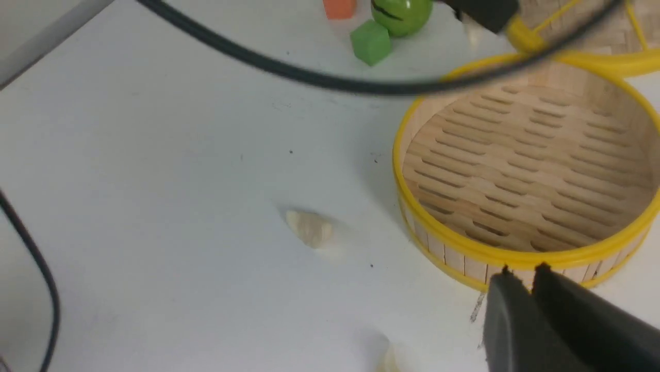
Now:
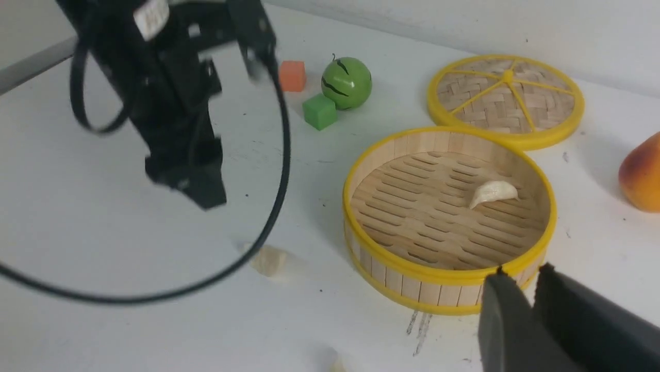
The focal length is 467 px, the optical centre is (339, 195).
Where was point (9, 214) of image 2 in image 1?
[61, 181]
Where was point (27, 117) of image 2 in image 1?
[74, 74]
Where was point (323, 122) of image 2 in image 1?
[374, 56]
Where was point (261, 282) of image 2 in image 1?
[306, 255]
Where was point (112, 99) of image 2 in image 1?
[152, 46]
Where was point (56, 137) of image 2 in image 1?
[101, 94]
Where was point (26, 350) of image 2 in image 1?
[80, 327]
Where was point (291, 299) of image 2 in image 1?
[338, 275]
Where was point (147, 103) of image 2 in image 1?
moved
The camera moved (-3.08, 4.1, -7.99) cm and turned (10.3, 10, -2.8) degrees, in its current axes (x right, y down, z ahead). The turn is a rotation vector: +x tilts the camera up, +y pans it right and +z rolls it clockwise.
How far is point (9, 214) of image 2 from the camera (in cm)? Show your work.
Match in image 1: (61, 181)
Lens distortion: small
Corrected for the turn = (61, 181) rotated by (-10.3, -10, 2.8) degrees = (-68, 252)
Disparity in x = -68 - 9 = -77 px
Pixels from centre = -68 - 339 = -407 px
Depth = (focal length * move right - pixels from centre * move ahead) / disparity = (467 * (-3.08) - (-407) * (-7.99)) / (-77) = (-1438.36 - 3251.93) / (-77) = -4690.29 / (-77) = 60.9 cm
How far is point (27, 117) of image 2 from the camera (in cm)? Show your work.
Match in image 1: (74, 74)
Lens distortion: small
Corrected for the turn = (74, 74) rotated by (-10.3, -10, 2.8) degrees = (-30, 135)
Disparity in x = -30 - 27 = -57 px
Pixels from centre = -30 - 339 = -369 px
Depth = (focal length * move right - pixels from centre * move ahead) / disparity = (467 * (-3.08) - (-369) * (-7.99)) / (-57) = (-1438.36 - 2948.31) / (-57) = -4386.67 / (-57) = 77.0 cm
